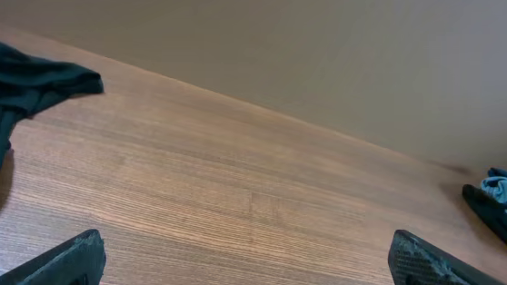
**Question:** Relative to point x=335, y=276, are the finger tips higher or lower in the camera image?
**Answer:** Higher

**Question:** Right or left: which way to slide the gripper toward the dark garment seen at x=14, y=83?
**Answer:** Left

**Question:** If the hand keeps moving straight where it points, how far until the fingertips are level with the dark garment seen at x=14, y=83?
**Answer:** 0.280 m

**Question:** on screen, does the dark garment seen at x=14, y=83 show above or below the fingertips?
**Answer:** Above

